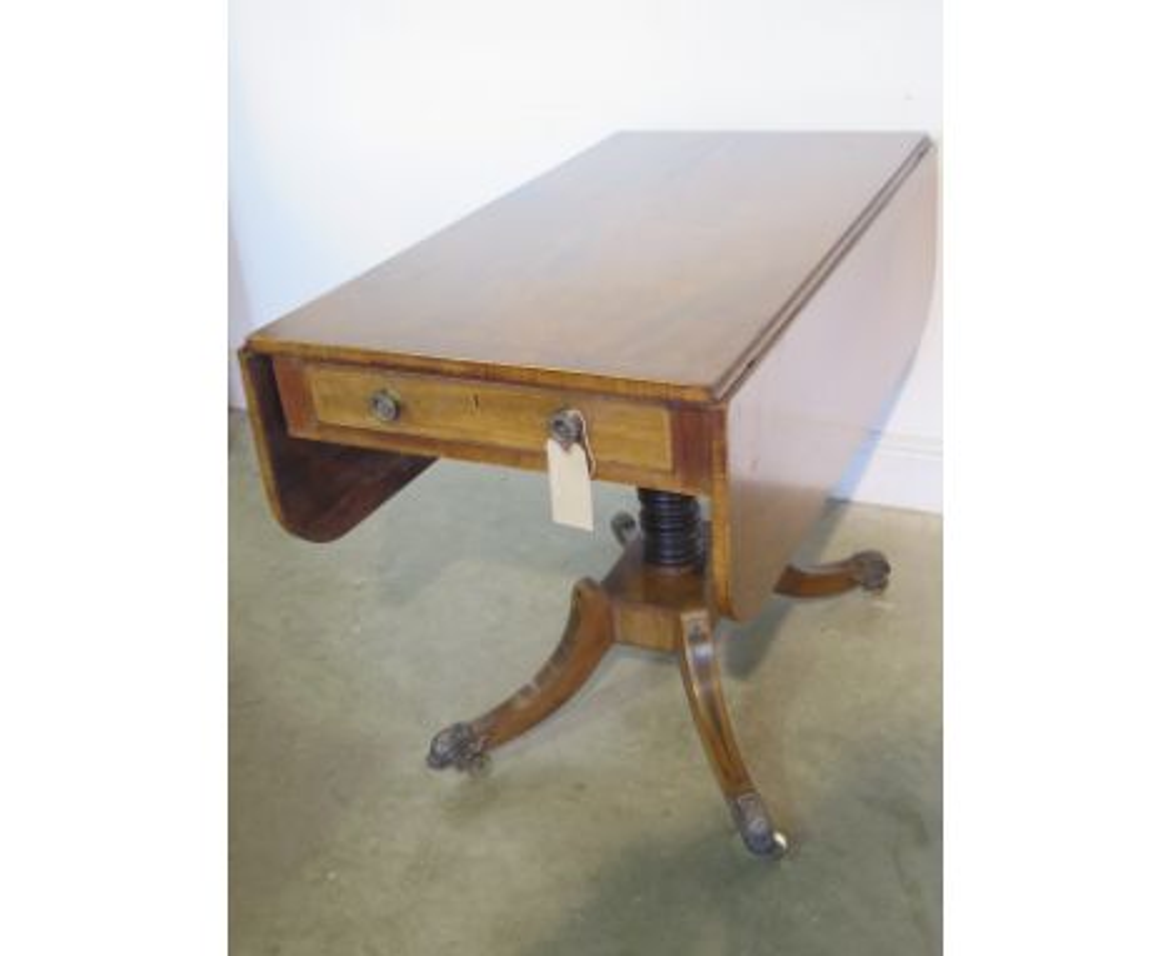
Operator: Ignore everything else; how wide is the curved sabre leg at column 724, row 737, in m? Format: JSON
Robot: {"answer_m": 0.04}
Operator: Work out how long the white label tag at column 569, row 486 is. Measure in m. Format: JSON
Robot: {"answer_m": 0.10}
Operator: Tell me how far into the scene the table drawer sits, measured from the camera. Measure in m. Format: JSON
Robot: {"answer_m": 2.20}
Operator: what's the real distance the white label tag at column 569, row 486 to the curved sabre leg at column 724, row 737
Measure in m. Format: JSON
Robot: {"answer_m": 0.55}
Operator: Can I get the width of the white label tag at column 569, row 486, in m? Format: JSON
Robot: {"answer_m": 0.05}
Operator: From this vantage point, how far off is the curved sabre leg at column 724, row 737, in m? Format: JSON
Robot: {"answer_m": 2.55}
